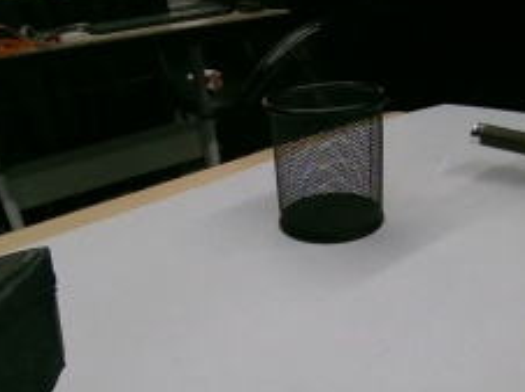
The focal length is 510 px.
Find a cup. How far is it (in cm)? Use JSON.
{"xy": [326, 114], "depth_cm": 32.9}
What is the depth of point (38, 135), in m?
1.83
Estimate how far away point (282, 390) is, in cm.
24.7
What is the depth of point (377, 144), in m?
0.36
